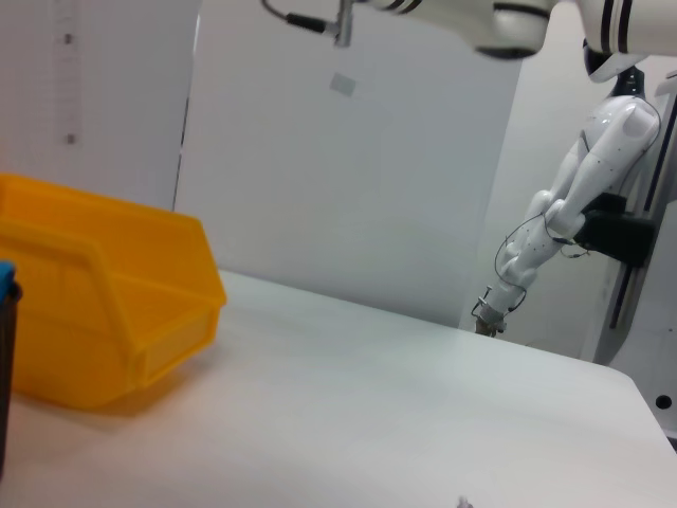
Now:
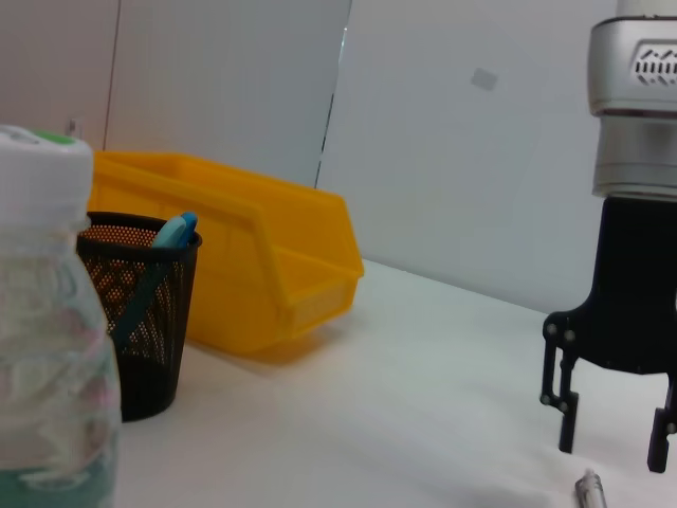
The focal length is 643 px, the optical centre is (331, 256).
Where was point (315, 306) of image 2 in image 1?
[171, 345]
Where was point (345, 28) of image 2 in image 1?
[196, 29]
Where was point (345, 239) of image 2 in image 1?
[204, 265]
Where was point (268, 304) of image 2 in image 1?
[113, 351]
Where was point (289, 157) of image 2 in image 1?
[142, 168]
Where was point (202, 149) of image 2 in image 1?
[35, 167]
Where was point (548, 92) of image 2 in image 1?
[407, 98]
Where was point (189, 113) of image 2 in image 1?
[16, 128]
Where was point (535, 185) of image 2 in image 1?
[400, 191]
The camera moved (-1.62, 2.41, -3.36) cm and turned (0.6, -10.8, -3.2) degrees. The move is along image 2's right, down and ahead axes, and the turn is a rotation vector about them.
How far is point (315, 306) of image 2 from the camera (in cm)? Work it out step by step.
Same point in image 1: (171, 345)
Lens distortion: small
With the camera's turn undone = (171, 345) rotated by (-0.6, 10.8, 3.2) degrees = (290, 344)
Parallax in y = 344 - 306 = 38 px
Pixels from centre = 344 - 256 = 88 px
Depth = (focal length * move down - pixels from centre * move ahead) / parallax = (643 * 2.41 - 88 * (-3.36)) / 38 = (1549.63 - (-295.68)) / 38 = 1845.31 / 38 = 48.6 cm
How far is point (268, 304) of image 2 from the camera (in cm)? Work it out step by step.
Same point in image 1: (113, 351)
Lens distortion: small
With the camera's turn undone = (113, 351) rotated by (-0.6, 10.8, 3.2) degrees = (236, 345)
Parallax in y = 345 - 304 = 41 px
Pixels from centre = 345 - 256 = 89 px
Depth = (focal length * move down - pixels from centre * move ahead) / parallax = (643 * 2.41 - 89 * (-3.36)) / 41 = (1549.63 - (-299.04)) / 41 = 1848.67 / 41 = 45.1 cm
